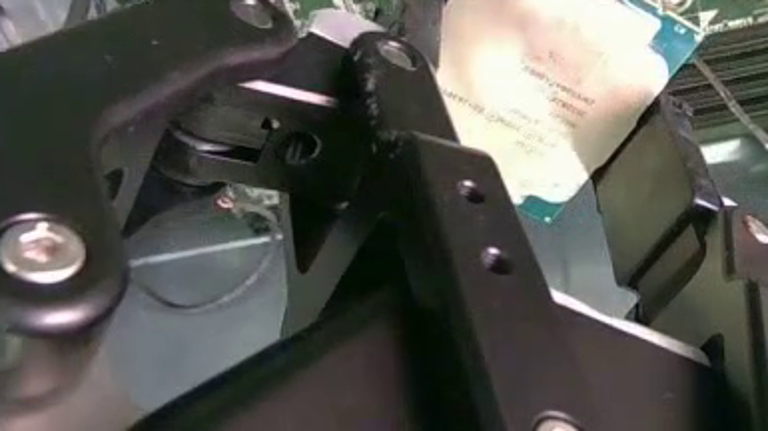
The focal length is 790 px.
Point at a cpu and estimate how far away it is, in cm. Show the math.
Position in the image: (549, 82)
Edge pixels: (446, 8), (630, 131)
Apparent size = sqrt((630 - 446)^2 + (131 - 8)^2) = 221 px
True size ≈ 4.2 cm
Distance from the camera = focal length * true size / apparent size = 790 * 4.2 / 221 = 15.0 cm
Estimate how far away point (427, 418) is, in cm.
6.8
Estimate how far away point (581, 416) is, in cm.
6.6
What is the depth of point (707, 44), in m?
0.282
